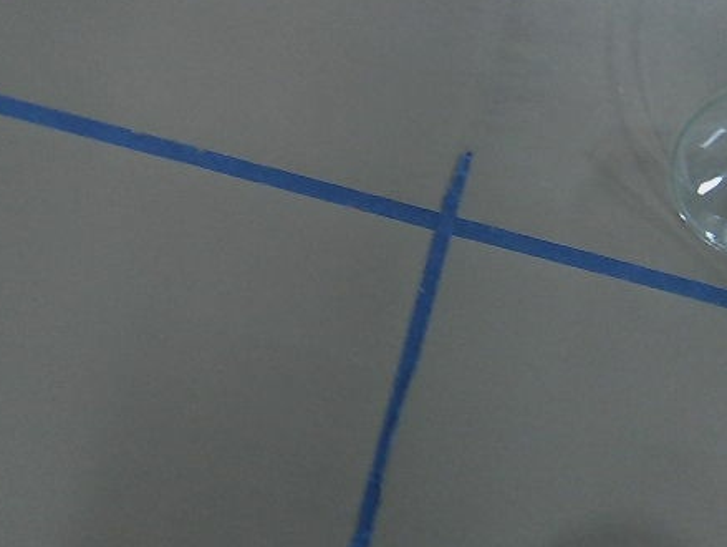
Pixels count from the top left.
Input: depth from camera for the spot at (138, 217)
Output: 38.0 cm.
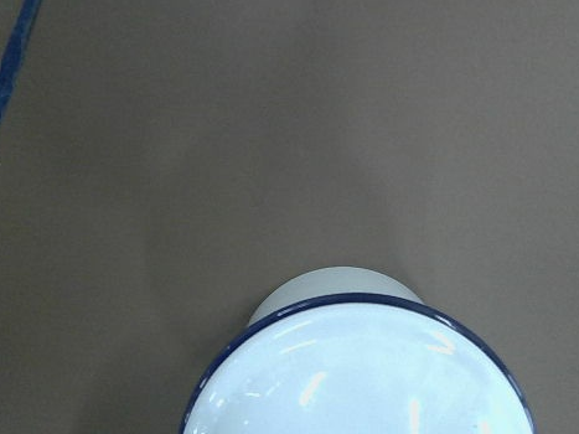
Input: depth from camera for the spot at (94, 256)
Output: 27.3 cm.
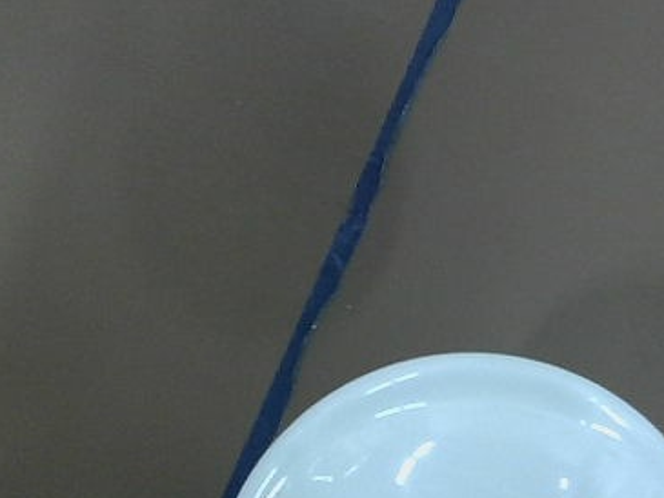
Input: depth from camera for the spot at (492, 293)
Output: 35.3 cm.
